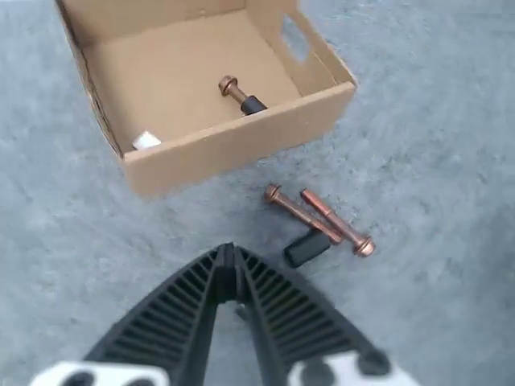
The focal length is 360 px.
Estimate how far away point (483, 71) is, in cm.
42.5
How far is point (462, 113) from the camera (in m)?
0.390
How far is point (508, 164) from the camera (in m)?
0.370
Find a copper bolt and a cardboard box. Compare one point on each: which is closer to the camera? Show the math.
Copper bolt: at (364, 244), depth: about 29.0 cm
Cardboard box: at (153, 58), depth: about 35.6 cm
Comparison: 29.0 < 35.6
Closer to the camera: copper bolt
